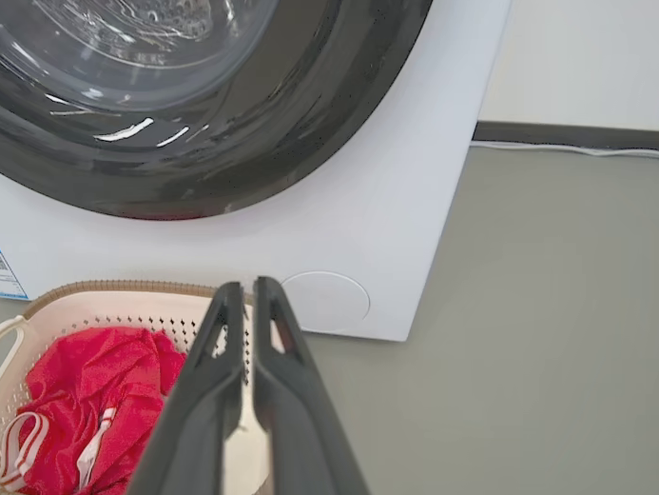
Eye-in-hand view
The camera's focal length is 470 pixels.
- Can you tell me which is farther away, the point at <533, 81> or the point at <67, 355>?
= point at <533, 81>
- How much is the distance from the point at <533, 81> to the point at <57, 416> (m)? Just the number.
= 0.882
- Next: depth of the point at <528, 128> minus depth of the point at <57, 416>. I need it in m. Just the number.
= 0.488
- Which of these two is further from the camera: the point at <302, 103>, the point at <527, 265>?
= point at <527, 265>
